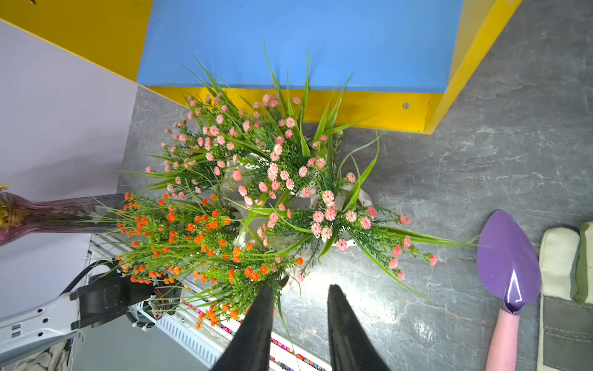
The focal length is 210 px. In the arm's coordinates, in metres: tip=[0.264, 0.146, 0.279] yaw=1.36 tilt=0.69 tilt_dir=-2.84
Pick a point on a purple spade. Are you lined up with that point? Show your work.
Purple spade: pixel (509, 275)
Going straight down, the gripper lands at: (344, 250)
Offset right in the picture ≈ 0.175 m
Offset up in the picture ≈ -0.033 m
Picture right, in the arm's axes = (cos(yaw), sin(yaw)) = (cos(1.36), sin(1.36)) = (0.209, 0.978)
Picture up, in the arm's axes = (-sin(yaw), cos(yaw)) = (-0.978, 0.209)
Move = offset right × picture right + offset up × picture up = 0.175 × (0.209, 0.978) + (-0.033) × (-0.978, 0.209) = (0.069, 0.164) m
Target = tip + move = (0.264, 0.146) + (0.069, 0.164) = (0.333, 0.310) m
Length of the move = √(0.069² + 0.164²) = 0.178 m
Lined up (within 0.02 m)? 0.178 ≥ 0.02, so no
